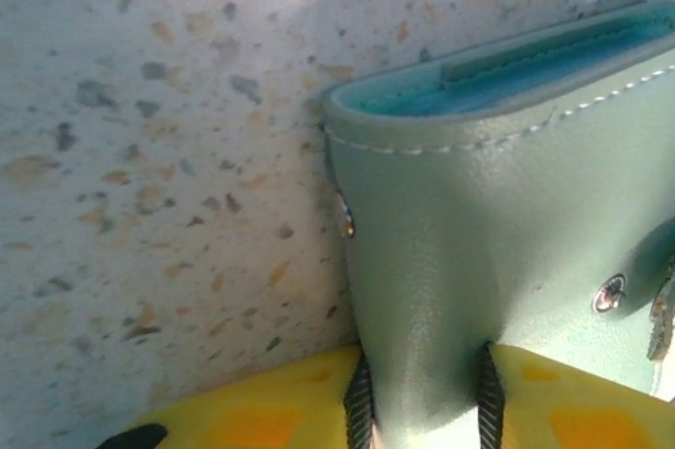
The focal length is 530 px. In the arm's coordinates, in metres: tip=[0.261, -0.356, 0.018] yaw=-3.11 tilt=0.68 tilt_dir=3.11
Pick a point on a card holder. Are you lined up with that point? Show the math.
Card holder: at (525, 206)
Going straight down, the gripper lands at: (424, 371)
Gap right in the picture ≈ 0.010 m
Gap up in the picture ≈ 0.036 m
Picture right, in the arm's axes = (cos(yaw), sin(yaw)) = (cos(-3.11), sin(-3.11)) = (-1.000, -0.032)
Picture up, in the arm's axes = (-sin(yaw), cos(yaw)) = (0.032, -1.000)
Move = gap right · picture right + gap up · picture up = 0.010 · (-1.000, -0.032) + 0.036 · (0.032, -1.000) = (-0.009, -0.036) m
Target = tip + move = (0.261, -0.356) + (-0.009, -0.036) = (0.252, -0.392) m
Length of the move = √((-0.009)² + (-0.036)²) = 0.037 m
Lined up (within 0.02 m)? 0.037 ≥ 0.02, so no
